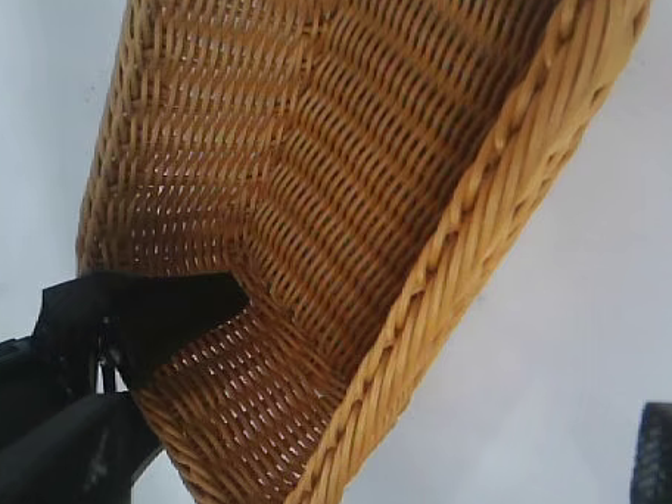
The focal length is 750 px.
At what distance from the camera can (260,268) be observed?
0.395m

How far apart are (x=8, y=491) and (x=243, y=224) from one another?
31.0 cm

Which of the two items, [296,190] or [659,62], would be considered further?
[296,190]

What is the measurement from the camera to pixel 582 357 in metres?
0.280

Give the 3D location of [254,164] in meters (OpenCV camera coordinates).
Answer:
(-0.040, -0.043, 0.377)

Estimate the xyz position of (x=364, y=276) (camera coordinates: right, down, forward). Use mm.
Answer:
(13, 11, 343)

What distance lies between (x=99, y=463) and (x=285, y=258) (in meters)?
0.273

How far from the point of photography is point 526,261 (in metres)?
0.292

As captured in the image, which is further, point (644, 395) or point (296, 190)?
point (296, 190)

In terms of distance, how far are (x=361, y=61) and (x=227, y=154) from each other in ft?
0.269

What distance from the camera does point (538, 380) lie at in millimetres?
294

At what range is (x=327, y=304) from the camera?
0.363 m

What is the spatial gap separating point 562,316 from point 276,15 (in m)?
0.179

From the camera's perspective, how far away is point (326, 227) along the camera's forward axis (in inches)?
14.09

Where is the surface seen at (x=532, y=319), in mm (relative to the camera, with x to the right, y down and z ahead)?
(77, 26, 293)

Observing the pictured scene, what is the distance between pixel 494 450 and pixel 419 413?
0.133 feet

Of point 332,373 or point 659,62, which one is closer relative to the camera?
point 659,62

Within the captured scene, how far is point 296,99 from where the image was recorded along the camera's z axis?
361mm

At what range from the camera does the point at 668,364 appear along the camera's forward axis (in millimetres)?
257

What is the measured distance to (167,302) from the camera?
13.46 inches

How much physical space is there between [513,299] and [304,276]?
0.374 ft
